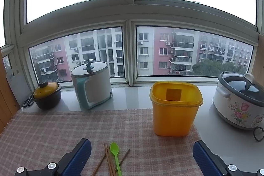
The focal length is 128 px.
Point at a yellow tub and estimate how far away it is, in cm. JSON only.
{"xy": [174, 111], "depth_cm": 31.7}
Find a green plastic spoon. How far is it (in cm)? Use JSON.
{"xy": [118, 164], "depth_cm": 30.4}
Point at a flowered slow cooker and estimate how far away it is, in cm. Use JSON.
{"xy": [242, 102], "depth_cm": 32.7}
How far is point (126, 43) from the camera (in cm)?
56.0
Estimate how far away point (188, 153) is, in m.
0.33
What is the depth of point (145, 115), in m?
0.48
